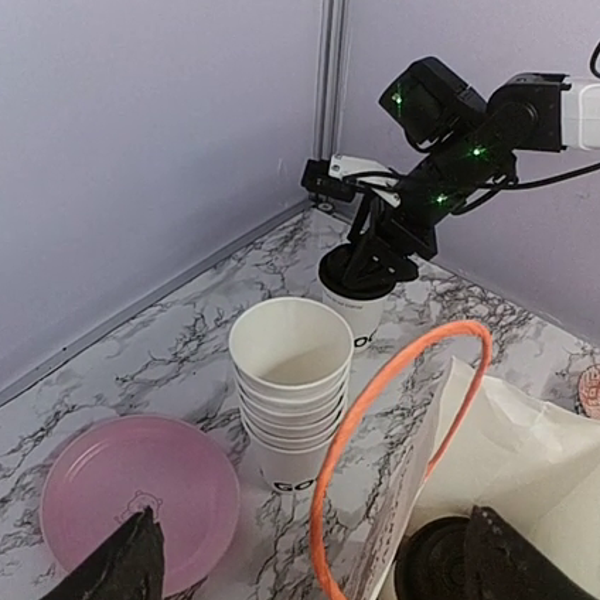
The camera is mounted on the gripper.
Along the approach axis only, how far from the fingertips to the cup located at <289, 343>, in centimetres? Still 26.7 centimetres.
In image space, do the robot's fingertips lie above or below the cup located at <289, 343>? The robot's fingertips appear below the cup located at <289, 343> in the image.
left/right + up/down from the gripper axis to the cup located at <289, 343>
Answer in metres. It's 0.018 metres left and 0.111 metres down in the gripper's frame.
